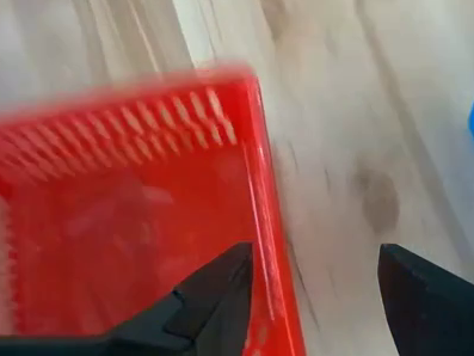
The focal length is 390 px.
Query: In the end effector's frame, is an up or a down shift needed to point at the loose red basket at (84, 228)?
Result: down
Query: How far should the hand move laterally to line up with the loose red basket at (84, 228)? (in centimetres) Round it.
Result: left 12
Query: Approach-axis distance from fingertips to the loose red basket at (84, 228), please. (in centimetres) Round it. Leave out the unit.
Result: 9
